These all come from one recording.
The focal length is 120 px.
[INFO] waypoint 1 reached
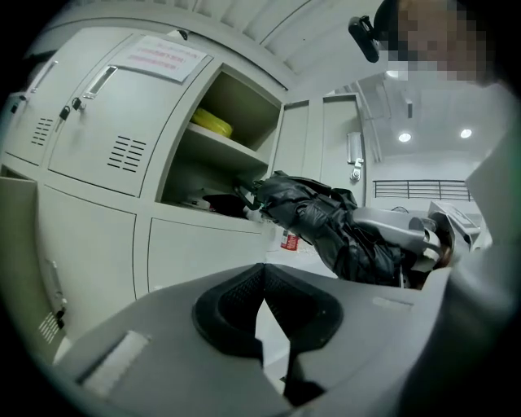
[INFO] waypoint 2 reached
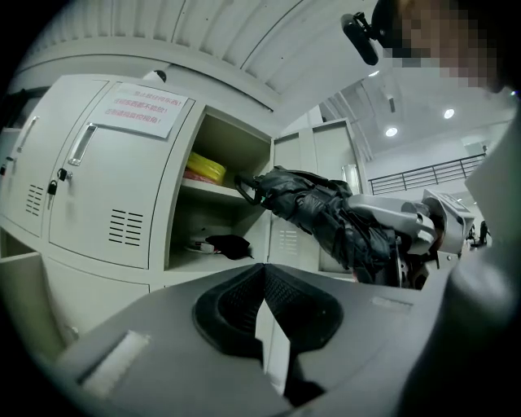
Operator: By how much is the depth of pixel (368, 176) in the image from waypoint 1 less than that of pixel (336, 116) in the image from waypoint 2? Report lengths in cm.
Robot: 252.9 cm
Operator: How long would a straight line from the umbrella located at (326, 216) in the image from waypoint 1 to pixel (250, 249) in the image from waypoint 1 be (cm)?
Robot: 23.6 cm
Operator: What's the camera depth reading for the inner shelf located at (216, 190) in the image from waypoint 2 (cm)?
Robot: 31.9 cm
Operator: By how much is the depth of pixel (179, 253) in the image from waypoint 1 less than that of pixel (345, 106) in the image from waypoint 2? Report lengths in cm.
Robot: 228.7 cm
